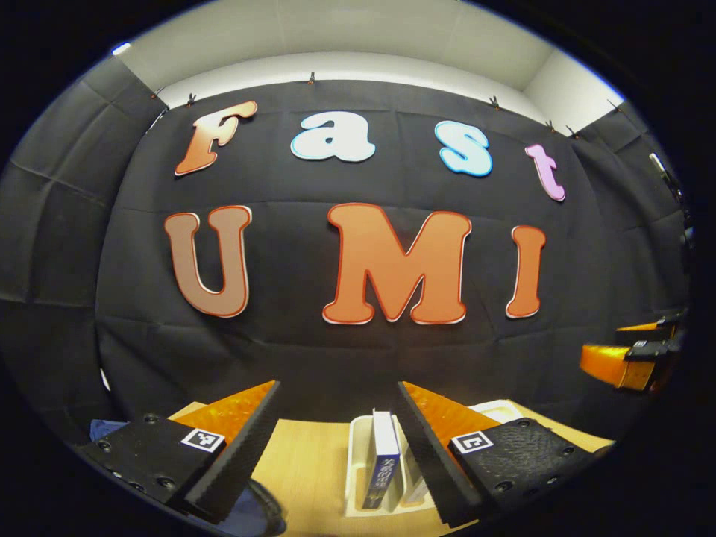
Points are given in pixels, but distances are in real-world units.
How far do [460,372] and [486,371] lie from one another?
0.084 meters

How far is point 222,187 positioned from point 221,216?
0.146m

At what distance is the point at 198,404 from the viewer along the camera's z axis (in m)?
0.557

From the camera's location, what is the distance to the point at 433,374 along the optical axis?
610 mm

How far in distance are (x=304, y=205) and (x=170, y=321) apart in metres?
0.573

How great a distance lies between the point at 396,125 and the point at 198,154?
0.663 meters

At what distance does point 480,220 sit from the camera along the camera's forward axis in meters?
0.584

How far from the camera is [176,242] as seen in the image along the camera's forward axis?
53.5 cm

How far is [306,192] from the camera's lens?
0.589m

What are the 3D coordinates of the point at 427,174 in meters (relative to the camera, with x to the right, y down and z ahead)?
(0.205, -0.306, 0.623)

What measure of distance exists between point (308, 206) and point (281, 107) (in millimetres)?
479

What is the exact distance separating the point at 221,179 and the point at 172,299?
1.446ft

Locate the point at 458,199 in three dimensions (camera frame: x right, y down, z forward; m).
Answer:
(0.285, -0.220, 0.606)

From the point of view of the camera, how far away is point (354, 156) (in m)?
0.616

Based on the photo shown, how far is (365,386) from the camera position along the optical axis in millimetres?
598

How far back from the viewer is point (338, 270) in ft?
1.904

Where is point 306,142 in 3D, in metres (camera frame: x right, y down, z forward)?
(-0.144, -0.430, 0.614)

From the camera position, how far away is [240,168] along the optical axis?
22.99 inches
